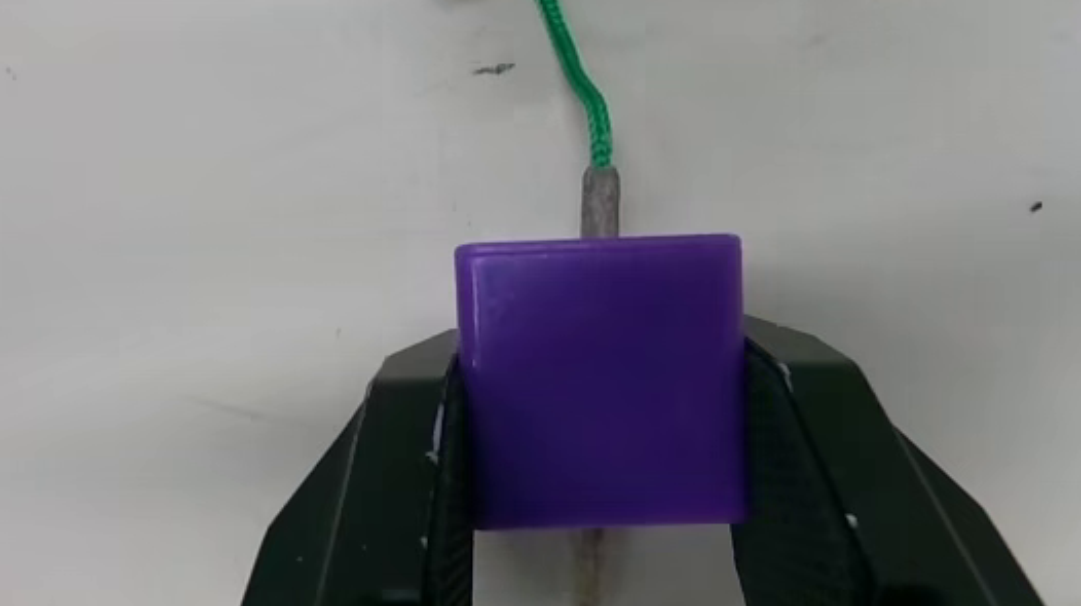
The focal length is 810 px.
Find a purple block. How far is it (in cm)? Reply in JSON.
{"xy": [605, 383], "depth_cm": 7.9}
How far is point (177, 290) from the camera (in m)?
0.11
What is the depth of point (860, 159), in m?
0.11
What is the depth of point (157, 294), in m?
0.11
